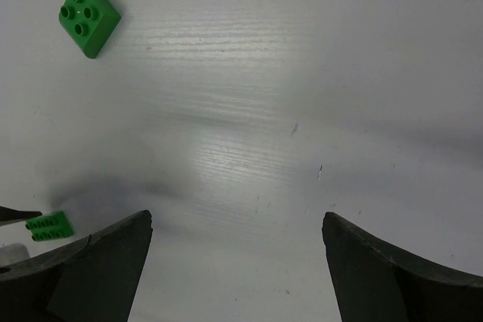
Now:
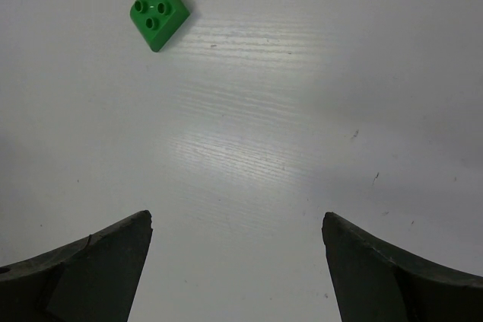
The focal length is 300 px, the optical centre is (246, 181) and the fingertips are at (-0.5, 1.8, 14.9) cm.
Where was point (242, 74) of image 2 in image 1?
[179, 76]
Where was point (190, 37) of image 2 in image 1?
[124, 41]
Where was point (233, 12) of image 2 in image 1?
[163, 13]
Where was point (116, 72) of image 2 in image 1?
[55, 82]
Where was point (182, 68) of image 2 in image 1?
[120, 73]
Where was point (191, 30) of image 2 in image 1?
[124, 33]
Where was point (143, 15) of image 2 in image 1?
[71, 21]
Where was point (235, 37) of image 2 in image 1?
[168, 38]
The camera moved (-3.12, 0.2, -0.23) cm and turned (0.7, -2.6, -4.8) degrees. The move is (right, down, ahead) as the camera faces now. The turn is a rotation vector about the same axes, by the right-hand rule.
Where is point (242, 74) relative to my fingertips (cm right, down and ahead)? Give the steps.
In image 1: (179, 76)
Lens distortion: small
Without the rotation = (179, 76) rotated by (-0.7, 2.6, 4.8) degrees = (202, 76)
Disparity in x = 202 − 242 = -40 px
Pixels from centre = 202 − 246 = -44 px
Depth = (focal length × move right − pixels from centre × move ahead) ÷ disparity = (300 × (-3.12) − (-44) × (-0.23)) ÷ (-40) = (-936 − 10.12) ÷ (-40) = -946.12 ÷ (-40) = 23.7 cm
Right of the camera = (x − centre x) × depth ÷ focal length = (242 − 246) × 23.7 ÷ 300 = -0.3 cm
Down from the camera = (y − centre y) × depth ÷ focal length = (74 − 181) × 23.7 ÷ 300 = -8.5 cm
Offset = (right, down, depth) − fingertips = (-0.3, -8.5, 23.7) − (-0.5, 1.8, 14.9) = (0.2, -10.3, 8.8) cm
Between the fingers? no
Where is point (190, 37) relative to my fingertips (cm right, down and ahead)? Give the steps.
In image 1: (124, 41)
Lens distortion: small
Without the rotation = (124, 41) rotated by (-0.7, 2.6, 4.8) degrees = (152, 39)
Disparity in x = 152 − 190 = -38 px
Pixels from centre = 152 − 246 = -94 px
Depth = (focal length × move right − pixels from centre × move ahead) ÷ disparity = (300 × (-3.12) − (-94) × (-0.23)) ÷ (-38) = (-936 − 21.62) ÷ (-38) = -957.62 ÷ (-38) = 25.2 cm
Right of the camera = (x − centre x) × depth ÷ focal length = (190 − 246) × 25.2 ÷ 300 = -4.7 cm
Down from the camera = (y − centre y) × depth ÷ focal length = (37 − 181) × 25.2 ÷ 300 = -12.1 cm
Offset = (right, down, depth) − fingertips = (-4.7, -12.1, 25.2) − (-0.5, 1.8, 14.9) = (-4.2, -13.9, 10.3) cm
Between the fingers? no
